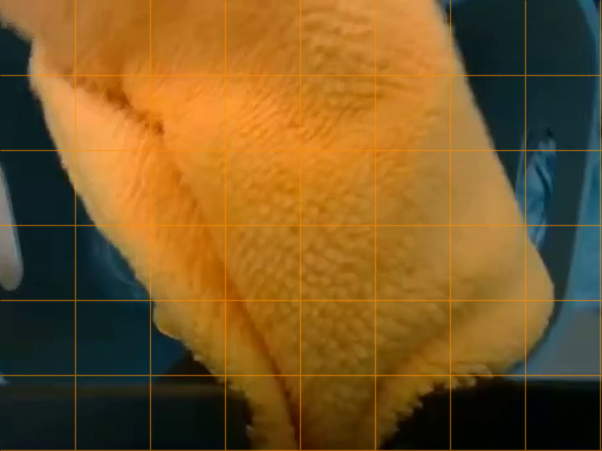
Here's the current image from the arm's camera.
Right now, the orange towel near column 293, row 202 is 6 cm from the gripper tips.
